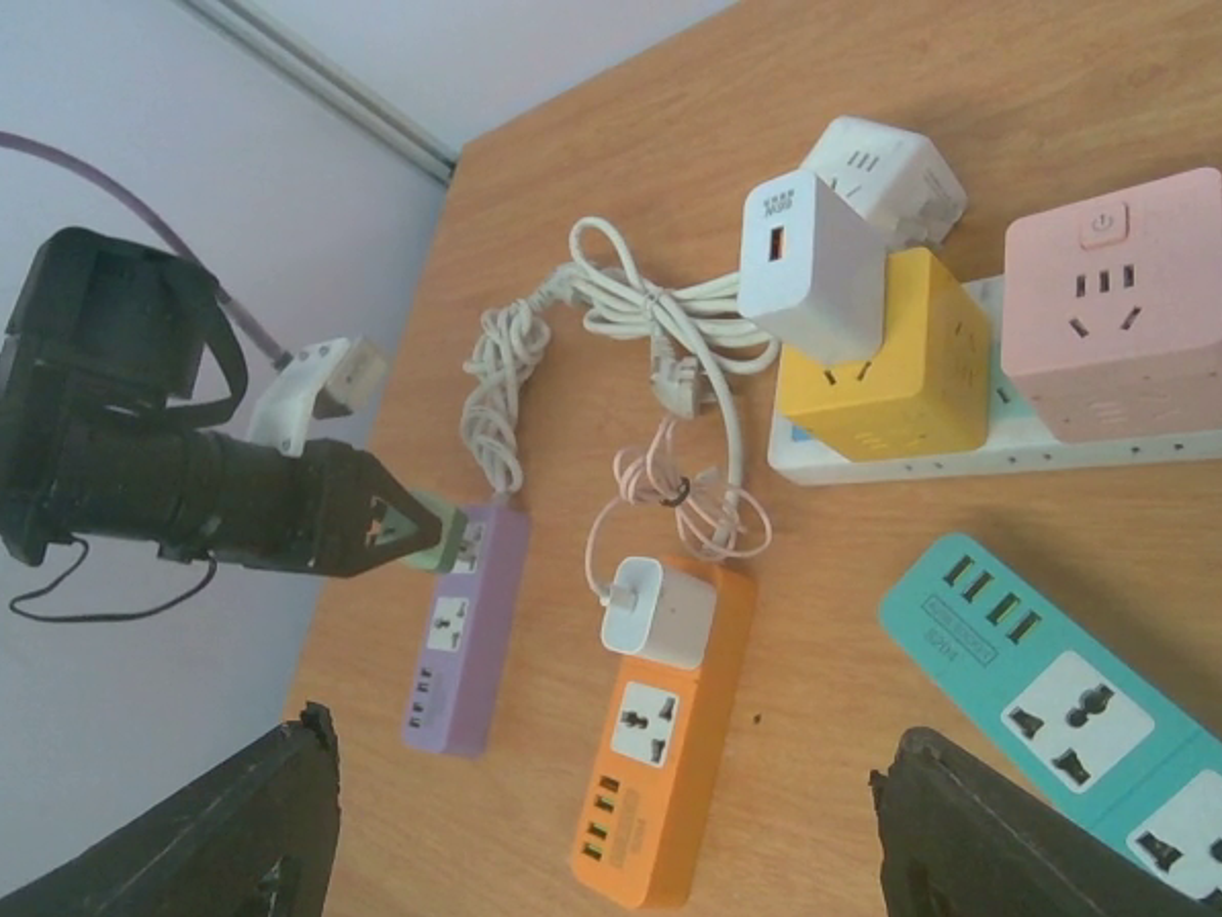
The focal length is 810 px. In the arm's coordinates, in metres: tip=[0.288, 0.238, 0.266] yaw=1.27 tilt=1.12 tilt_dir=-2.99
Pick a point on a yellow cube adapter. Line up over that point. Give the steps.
Yellow cube adapter: at (911, 400)
Spot straight below the gripper: (1140, 863)
Gap right in the picture ≈ -0.013 m
Gap up in the picture ≈ 0.143 m
Picture right, in the arm's axes = (cos(yaw), sin(yaw)) = (cos(1.27), sin(1.27)) = (0.296, 0.955)
Picture up, in the arm's axes = (-sin(yaw), cos(yaw)) = (-0.955, 0.296)
Move = gap right × picture right + gap up × picture up = -0.013 × (0.296, 0.955) + 0.143 × (-0.955, 0.296) = (-0.140, 0.030) m
Target = tip + move = (0.288, 0.238) + (-0.140, 0.030) = (0.148, 0.268) m
Distance to move = √((-0.140)² + 0.030²) = 0.143 m
Already lined up (within 0.02 m)? 0.143 ≥ 0.02, so no
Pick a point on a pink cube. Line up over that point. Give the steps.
Pink cube: at (1130, 328)
Spot straight below the gripper: (1140, 863)
Gap right in the picture ≈ 0.054 m
Gap up in the picture ≈ 0.135 m
Picture right, in the arm's axes = (cos(yaw), sin(yaw)) = (cos(1.27), sin(1.27)) = (0.296, 0.955)
Picture up, in the arm's axes = (-sin(yaw), cos(yaw)) = (-0.955, 0.296)
Move = gap right × picture right + gap up × picture up = 0.054 × (0.296, 0.955) + 0.135 × (-0.955, 0.296) = (-0.113, 0.092) m
Target = tip + move = (0.288, 0.238) + (-0.113, 0.092) = (0.175, 0.330) m
Distance to move = √((-0.113)² + 0.092²) = 0.146 m
Already lined up (within 0.02 m)? 0.146 ≥ 0.02, so no
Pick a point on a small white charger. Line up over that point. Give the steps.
Small white charger: at (658, 619)
Spot straight below the gripper: (1140, 863)
Gap right in the picture ≈ -0.141 m
Gap up in the picture ≈ 0.098 m
Picture right, in the arm's axes = (cos(yaw), sin(yaw)) = (cos(1.27), sin(1.27)) = (0.296, 0.955)
Picture up, in the arm's axes = (-sin(yaw), cos(yaw)) = (-0.955, 0.296)
Move = gap right × picture right + gap up × picture up = -0.141 × (0.296, 0.955) + 0.098 × (-0.955, 0.296) = (-0.135, -0.106) m
Target = tip + move = (0.288, 0.238) + (-0.135, -0.106) = (0.153, 0.132) m
Distance to move = √((-0.135)² + (-0.106)²) = 0.172 m
Already lined up (within 0.02 m)? 0.172 ≥ 0.02, so no
